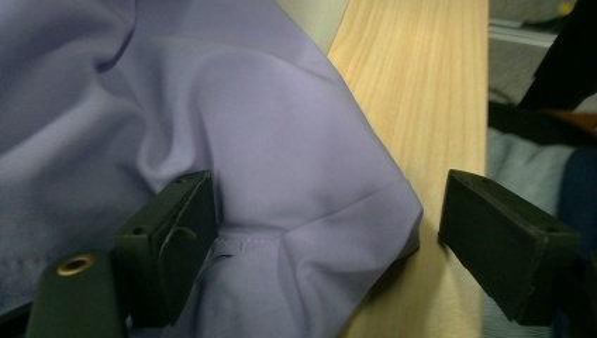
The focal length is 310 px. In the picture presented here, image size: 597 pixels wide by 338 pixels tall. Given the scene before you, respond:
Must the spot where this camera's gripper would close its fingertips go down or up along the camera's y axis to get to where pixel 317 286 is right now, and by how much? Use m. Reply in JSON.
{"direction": "down", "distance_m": 0.026}

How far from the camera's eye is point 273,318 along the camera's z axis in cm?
8.5

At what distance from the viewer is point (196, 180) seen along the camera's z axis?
3.59 inches

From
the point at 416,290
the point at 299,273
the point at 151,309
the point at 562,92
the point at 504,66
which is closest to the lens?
the point at 151,309

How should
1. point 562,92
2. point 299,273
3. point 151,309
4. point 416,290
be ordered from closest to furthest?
point 151,309 < point 299,273 < point 416,290 < point 562,92

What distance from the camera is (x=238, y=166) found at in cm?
10.5

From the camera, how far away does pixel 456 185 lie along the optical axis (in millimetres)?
87

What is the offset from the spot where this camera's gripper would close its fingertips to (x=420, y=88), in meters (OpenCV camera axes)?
(0.045, -0.044, 0.023)

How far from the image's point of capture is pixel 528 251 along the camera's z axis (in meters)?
0.064

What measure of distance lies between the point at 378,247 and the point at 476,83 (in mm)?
99

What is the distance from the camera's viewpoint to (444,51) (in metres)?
0.143

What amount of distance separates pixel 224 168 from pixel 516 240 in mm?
85

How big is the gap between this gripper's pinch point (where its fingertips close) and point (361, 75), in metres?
0.058

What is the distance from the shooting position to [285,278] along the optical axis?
9.0cm

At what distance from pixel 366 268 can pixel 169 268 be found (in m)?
0.052

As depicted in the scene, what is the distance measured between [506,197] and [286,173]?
2.39 inches

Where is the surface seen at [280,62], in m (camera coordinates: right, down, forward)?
(-0.006, -0.037, 0.107)

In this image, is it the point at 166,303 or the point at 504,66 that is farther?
the point at 504,66

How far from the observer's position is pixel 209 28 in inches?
5.04

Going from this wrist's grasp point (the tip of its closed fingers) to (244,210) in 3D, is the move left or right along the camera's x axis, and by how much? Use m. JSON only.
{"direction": "left", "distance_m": 0.028}

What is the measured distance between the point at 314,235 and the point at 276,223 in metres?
0.013

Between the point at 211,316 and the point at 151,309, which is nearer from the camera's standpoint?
the point at 151,309

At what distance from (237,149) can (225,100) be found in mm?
19

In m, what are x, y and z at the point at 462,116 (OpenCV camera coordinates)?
(0.072, -0.023, 0.133)

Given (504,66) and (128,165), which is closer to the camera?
(128,165)

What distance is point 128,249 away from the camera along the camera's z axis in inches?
2.50

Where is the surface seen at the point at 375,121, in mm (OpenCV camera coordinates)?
(33, -20, 130)
